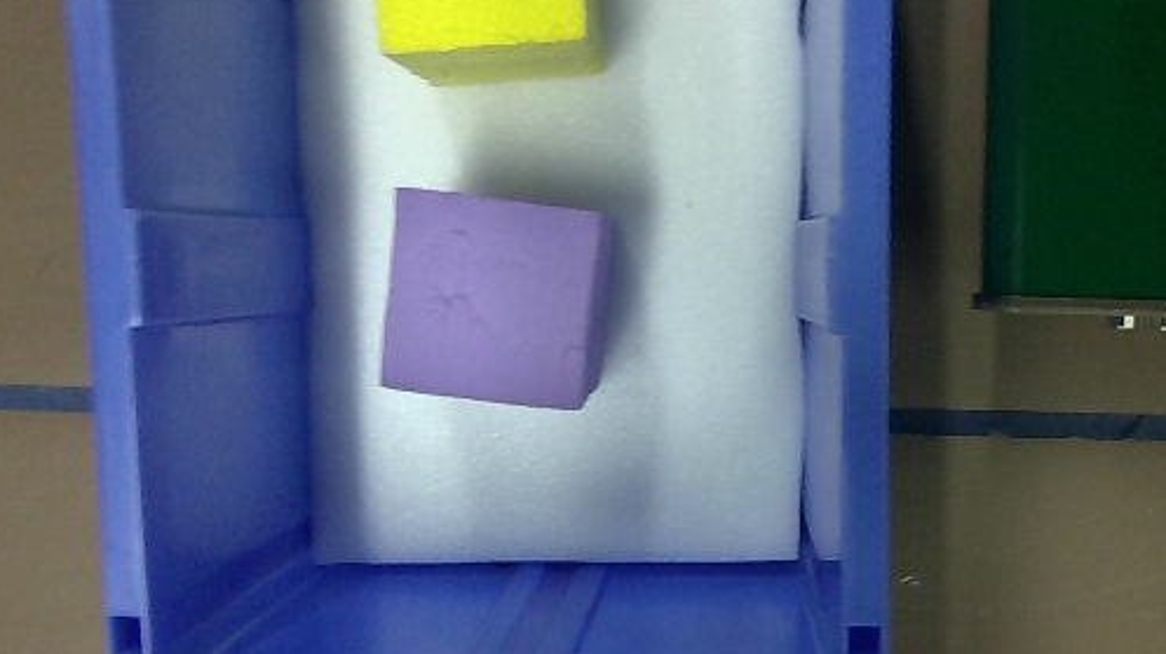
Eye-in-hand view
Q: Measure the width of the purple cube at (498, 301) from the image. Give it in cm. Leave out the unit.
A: 6.2
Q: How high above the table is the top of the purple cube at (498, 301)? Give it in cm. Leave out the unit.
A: 9.2
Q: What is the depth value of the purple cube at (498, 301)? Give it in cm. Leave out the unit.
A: 31.6
